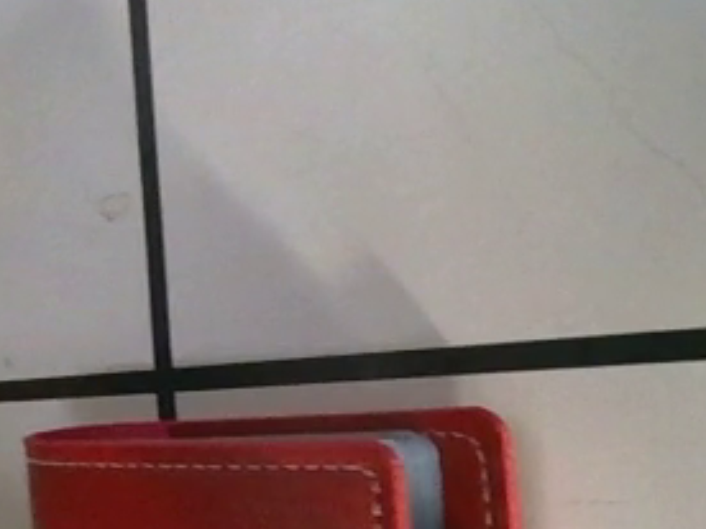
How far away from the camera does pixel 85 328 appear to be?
6.79 inches

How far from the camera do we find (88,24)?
17.5 cm

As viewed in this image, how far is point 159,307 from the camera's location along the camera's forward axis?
0.165m

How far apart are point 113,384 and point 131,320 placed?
12 millimetres

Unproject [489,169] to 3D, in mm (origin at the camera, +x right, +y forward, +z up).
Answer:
(18, 140, 12)

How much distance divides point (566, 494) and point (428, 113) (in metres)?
0.055

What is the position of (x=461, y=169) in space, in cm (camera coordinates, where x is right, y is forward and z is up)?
(1.5, 14.1, 1.3)

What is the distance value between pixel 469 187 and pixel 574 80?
0.062 ft

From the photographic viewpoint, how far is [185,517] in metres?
0.135

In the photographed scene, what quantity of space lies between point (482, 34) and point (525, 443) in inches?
2.17

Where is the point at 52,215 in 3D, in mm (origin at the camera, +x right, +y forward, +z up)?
(-53, 177, 9)

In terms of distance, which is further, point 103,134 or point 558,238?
point 103,134

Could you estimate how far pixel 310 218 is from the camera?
0.152 metres

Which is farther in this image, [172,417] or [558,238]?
[172,417]

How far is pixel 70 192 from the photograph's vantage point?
0.176 metres

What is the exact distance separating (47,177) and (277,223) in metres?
0.049

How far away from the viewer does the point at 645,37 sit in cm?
13.1

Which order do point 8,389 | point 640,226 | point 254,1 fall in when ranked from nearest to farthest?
point 640,226 < point 254,1 < point 8,389

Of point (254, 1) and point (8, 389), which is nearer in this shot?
point (254, 1)

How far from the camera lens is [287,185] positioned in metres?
0.154

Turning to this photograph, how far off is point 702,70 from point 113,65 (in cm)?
9.4

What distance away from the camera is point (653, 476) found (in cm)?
12.7

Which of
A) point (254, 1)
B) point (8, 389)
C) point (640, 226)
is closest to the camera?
point (640, 226)
